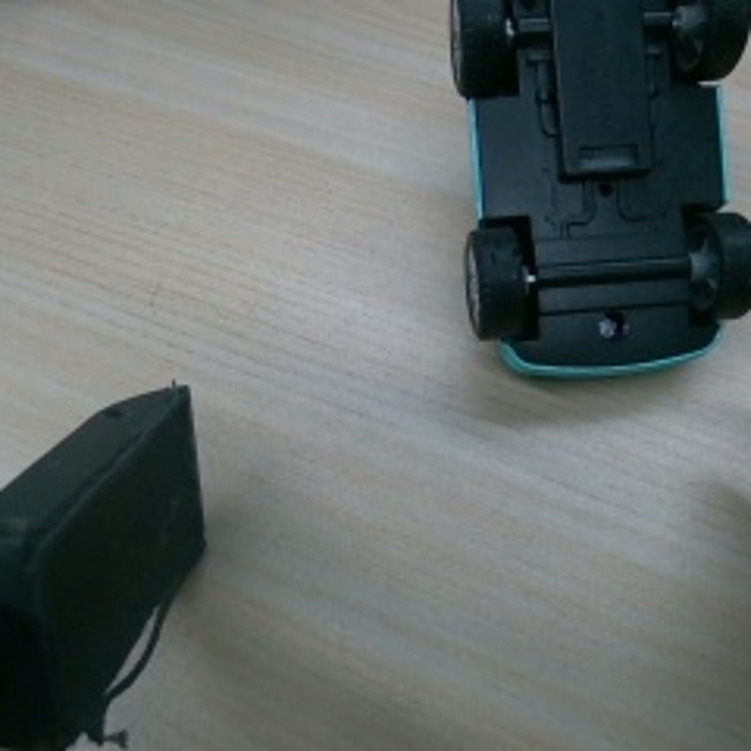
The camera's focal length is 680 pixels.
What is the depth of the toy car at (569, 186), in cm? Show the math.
Real size ≈ 3.8 cm
Opposite edges: (477, 191), (724, 179)
Size in pixels = √((724 − 477)² + (191 − 179)²) = 247 px
Distance = focal length × real size ÷ size in pixels = 680 × 3.8 ÷ 247 = 10.5 cm
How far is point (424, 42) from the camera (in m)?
0.155
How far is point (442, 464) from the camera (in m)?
0.106
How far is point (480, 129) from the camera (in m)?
0.101
